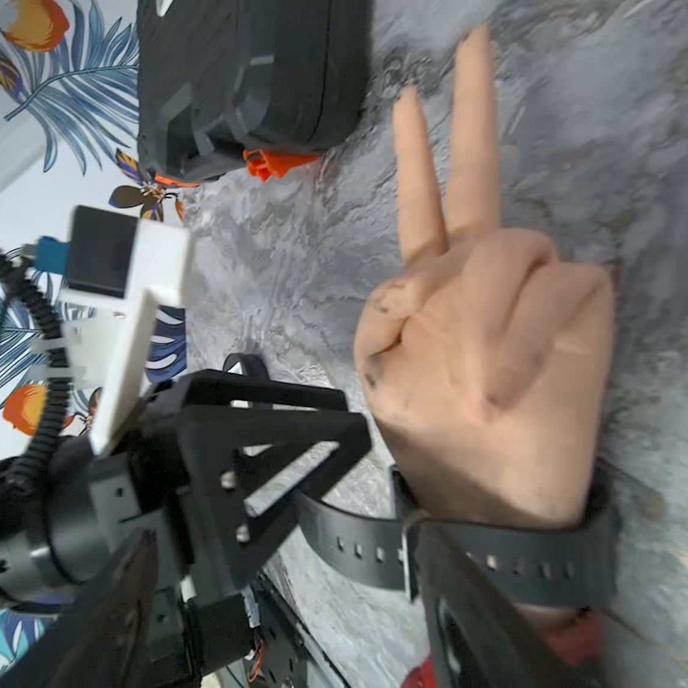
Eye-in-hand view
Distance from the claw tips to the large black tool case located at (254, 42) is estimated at 0.23m.
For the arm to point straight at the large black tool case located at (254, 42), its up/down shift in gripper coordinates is 0.12m up.
